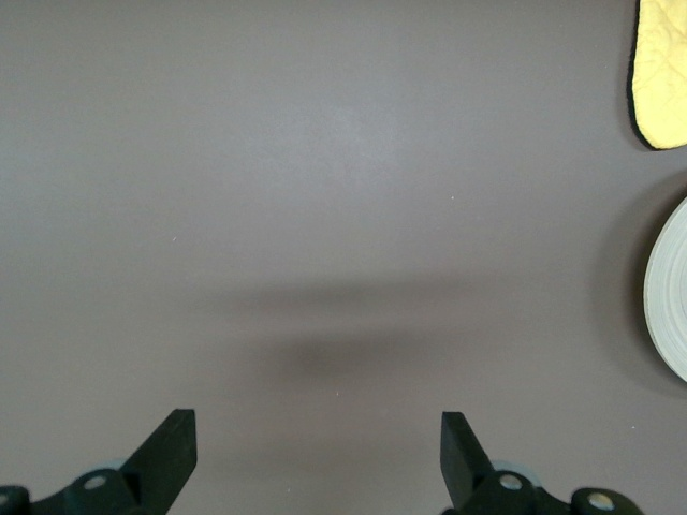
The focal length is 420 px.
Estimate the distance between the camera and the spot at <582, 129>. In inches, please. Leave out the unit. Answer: 19.1
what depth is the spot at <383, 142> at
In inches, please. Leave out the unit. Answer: 19.1
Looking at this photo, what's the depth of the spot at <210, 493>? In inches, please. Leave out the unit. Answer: 21.6
